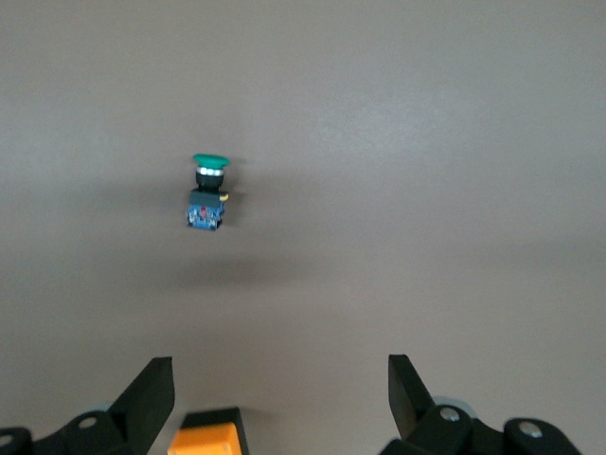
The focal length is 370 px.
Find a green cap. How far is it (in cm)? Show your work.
Pixel: (211, 161)
Endpoints: (196, 160), (229, 163)
Apparent span = sqrt((229 - 196)^2 + (163 - 160)^2) = 33 px
True span ≈ 3.4 cm
Distance = focal length * true span / apparent span = 370 * 3.4 / 33 = 38.1 cm
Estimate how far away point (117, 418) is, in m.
0.113
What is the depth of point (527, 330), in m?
0.445
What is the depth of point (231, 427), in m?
0.434
